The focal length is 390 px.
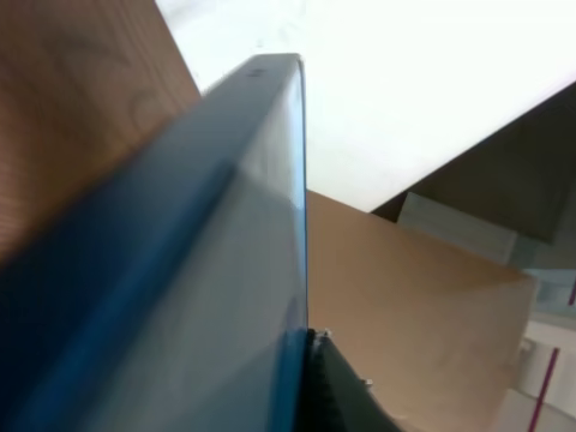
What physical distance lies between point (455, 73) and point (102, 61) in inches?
12.14

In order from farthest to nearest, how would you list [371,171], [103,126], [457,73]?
[371,171], [103,126], [457,73]

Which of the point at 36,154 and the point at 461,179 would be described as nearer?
the point at 36,154

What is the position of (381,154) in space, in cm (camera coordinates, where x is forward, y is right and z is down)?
(57.2, 13.4, -9.0)

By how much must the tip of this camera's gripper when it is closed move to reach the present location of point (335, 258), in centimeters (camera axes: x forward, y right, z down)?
(80.1, 11.3, 6.3)

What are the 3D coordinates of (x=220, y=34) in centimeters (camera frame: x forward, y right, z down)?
(40.2, -7.1, -18.9)

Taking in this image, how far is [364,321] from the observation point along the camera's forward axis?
871 mm

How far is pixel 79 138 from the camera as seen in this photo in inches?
13.59

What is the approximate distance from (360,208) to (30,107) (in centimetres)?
73.8

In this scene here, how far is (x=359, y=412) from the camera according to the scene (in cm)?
6.2

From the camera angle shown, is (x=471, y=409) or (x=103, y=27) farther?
(x=471, y=409)

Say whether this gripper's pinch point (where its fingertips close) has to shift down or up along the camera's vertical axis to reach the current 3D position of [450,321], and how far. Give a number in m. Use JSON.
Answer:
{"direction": "down", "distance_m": 0.196}

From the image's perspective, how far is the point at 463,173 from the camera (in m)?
0.864

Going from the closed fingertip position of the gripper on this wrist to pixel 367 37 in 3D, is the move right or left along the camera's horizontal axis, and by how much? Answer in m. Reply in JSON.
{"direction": "right", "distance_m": 0.072}

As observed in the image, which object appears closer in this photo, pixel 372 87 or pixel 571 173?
pixel 372 87

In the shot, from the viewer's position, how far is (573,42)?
27.5 centimetres

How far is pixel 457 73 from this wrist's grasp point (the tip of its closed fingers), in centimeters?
32.8

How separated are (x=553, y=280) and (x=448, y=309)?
2.421 metres

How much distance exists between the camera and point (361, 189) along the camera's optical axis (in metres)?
0.775

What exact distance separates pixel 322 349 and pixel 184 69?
1.614 feet

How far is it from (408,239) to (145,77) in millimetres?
670

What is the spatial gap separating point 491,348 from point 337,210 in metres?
0.445

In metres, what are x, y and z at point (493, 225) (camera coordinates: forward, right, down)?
(0.901, 0.466, 0.020)

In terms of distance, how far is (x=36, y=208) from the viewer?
0.326 m

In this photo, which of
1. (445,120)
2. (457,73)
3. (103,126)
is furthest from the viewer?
(445,120)

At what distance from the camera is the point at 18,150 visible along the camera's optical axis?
28.1 cm

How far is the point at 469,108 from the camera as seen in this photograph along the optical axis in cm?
39.0
